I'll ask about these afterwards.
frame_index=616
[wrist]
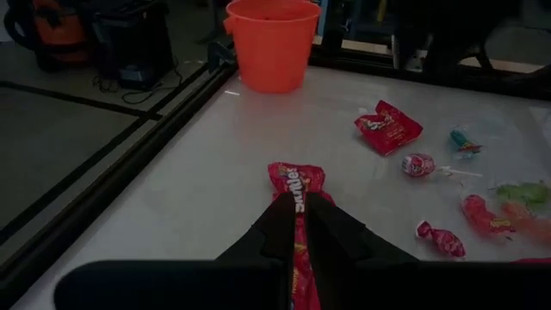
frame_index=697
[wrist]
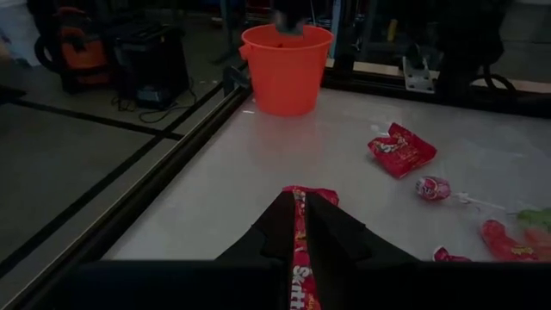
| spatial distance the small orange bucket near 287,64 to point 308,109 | 9.8 cm |
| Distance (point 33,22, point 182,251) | 347.4 cm |
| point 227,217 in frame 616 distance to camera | 27.2 cm |
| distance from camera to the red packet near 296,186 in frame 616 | 28.0 cm |
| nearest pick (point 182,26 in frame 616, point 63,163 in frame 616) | point 63,163 in frame 616 |
